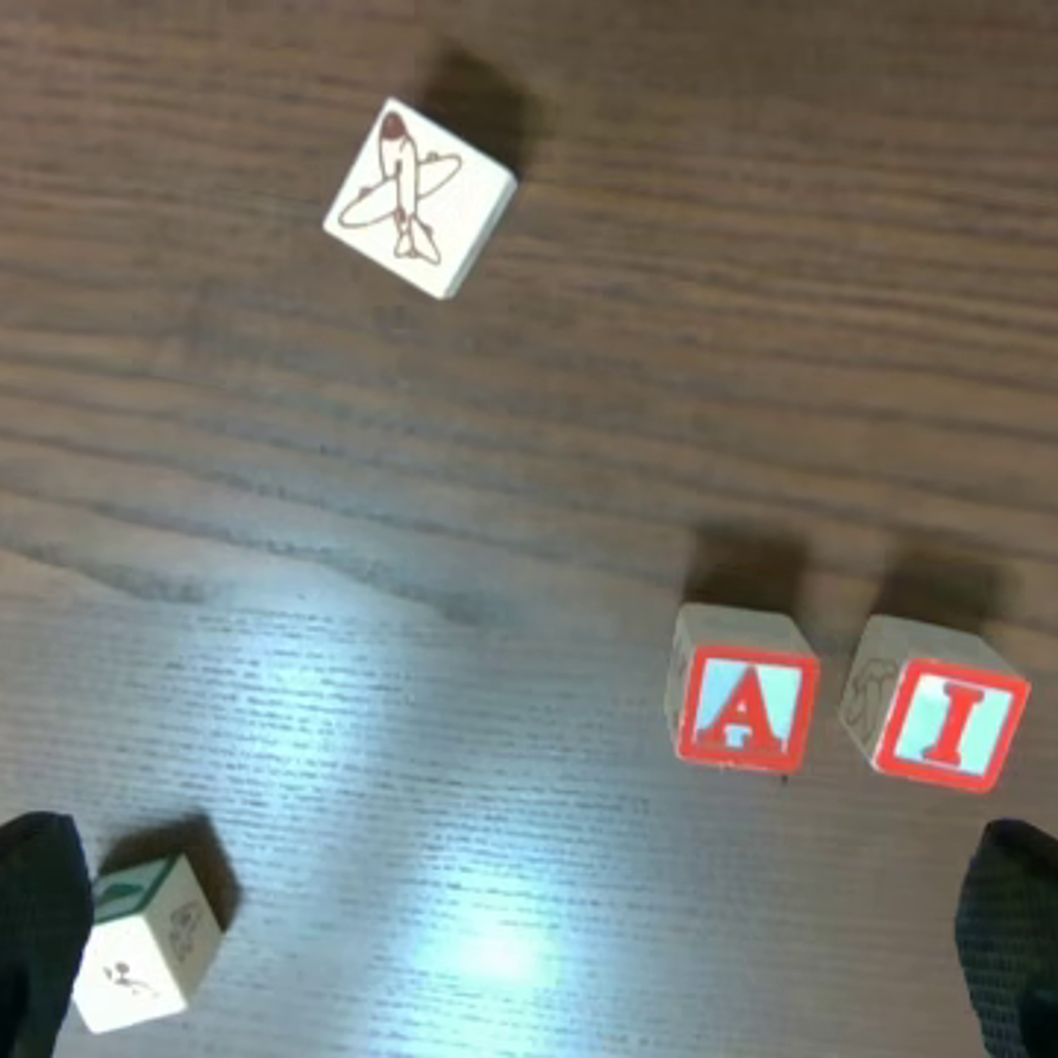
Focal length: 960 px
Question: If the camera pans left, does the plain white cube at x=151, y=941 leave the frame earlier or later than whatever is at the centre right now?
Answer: Later.

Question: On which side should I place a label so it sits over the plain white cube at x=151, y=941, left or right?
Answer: Left.

